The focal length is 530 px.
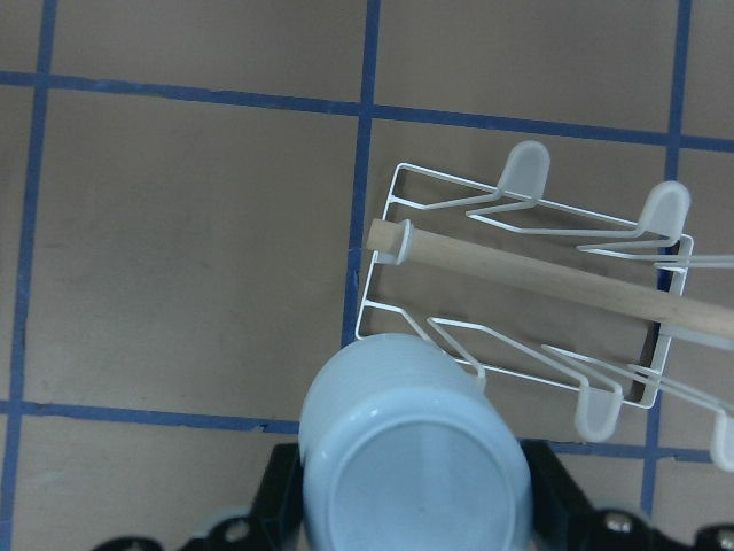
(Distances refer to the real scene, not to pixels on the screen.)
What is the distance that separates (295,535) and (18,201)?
1.190ft

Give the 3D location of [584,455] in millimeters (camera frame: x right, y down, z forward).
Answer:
(163, 136, 404)

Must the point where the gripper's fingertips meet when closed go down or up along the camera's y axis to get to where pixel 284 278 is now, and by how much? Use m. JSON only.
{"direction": "up", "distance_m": 0.056}

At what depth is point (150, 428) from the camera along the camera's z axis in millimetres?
392

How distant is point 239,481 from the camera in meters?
0.395

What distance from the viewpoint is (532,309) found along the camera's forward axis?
40.1 cm

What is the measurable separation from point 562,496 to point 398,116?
324mm

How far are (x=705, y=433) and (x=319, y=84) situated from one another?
395mm

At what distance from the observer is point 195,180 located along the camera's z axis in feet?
1.286

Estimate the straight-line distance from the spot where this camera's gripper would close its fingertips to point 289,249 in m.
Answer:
0.257

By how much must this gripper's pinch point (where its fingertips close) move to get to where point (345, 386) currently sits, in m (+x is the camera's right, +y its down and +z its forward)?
(-0.019, -0.023, 0.008)

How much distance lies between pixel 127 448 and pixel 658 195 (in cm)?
38.0

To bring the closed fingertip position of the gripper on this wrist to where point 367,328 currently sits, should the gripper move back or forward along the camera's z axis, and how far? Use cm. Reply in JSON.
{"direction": "forward", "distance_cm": 23.4}

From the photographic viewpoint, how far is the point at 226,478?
39.4cm

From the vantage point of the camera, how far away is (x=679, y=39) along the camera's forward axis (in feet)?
1.326

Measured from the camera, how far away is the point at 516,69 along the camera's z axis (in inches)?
15.75

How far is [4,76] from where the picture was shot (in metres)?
0.386

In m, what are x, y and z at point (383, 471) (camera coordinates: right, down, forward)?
(0.004, 0.053, 0.145)

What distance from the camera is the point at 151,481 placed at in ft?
1.287

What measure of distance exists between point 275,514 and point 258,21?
1.215ft

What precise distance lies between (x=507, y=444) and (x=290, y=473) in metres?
0.060

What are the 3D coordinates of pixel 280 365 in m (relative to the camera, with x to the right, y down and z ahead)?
(-0.066, 0.067, 0.395)
